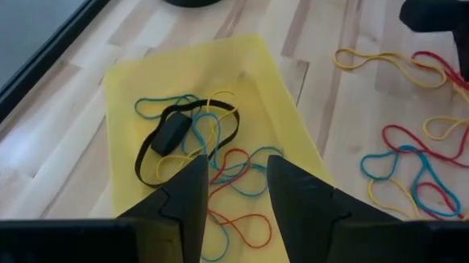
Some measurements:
- Give me the depth of the shallow translucent yellow plastic bin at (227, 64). [millimetres]
- 343 mm
- With a tolerance of 20 mm, is the gripper pointed at the shallow translucent yellow plastic bin?
- yes
